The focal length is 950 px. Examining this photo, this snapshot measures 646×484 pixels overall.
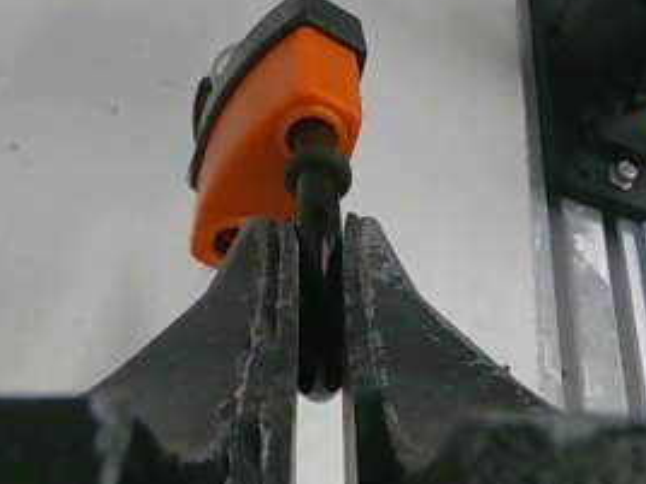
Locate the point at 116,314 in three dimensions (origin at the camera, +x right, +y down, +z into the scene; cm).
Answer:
(-6.8, 2.3, 31.7)

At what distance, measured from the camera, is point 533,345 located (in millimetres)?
377

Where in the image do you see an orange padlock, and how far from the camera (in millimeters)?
(275,128), 160 millimeters

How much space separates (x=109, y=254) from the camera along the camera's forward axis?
32.8 centimetres

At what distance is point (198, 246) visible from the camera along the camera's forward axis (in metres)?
0.177

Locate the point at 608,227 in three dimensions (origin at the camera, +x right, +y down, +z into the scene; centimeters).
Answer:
(13.4, -0.7, 44.5)

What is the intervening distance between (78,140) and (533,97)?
0.236 m

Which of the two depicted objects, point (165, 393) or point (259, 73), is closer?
point (165, 393)

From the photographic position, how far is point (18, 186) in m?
0.328

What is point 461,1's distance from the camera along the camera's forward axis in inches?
19.43

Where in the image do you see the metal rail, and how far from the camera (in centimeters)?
(613, 261), 43.1 centimeters

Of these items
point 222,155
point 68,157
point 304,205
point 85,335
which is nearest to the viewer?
point 304,205

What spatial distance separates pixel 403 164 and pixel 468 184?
1.24 inches

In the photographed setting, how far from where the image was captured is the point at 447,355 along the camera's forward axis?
9.2cm

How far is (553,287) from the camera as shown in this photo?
406 mm

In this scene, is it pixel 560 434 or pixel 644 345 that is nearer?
pixel 560 434

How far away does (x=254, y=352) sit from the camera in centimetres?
10.1

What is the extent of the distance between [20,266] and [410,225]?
15.6 cm

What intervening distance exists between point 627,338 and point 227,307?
13.12 inches
